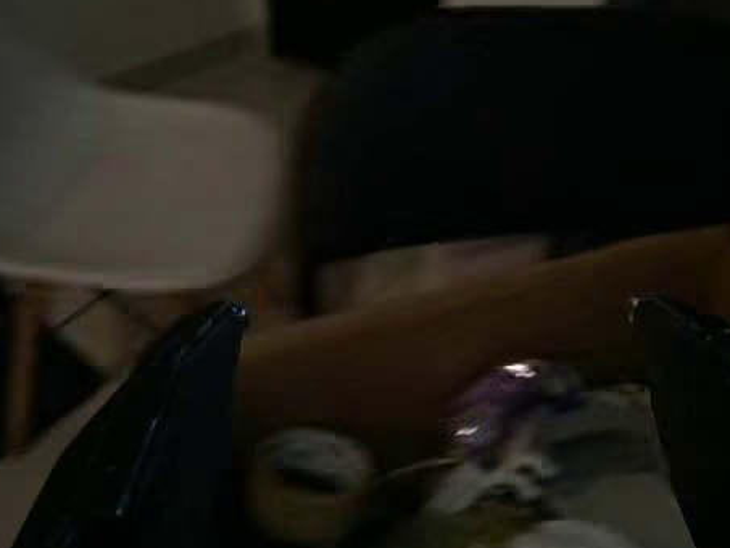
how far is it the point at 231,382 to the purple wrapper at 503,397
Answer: 37.9 centimeters
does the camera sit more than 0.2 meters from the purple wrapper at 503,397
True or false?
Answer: true
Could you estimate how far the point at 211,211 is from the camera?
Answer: 85.3 centimeters
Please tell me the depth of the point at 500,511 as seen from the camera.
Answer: 37.2 centimeters
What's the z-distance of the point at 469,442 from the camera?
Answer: 45.2 centimeters
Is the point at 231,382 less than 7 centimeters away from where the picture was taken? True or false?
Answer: false
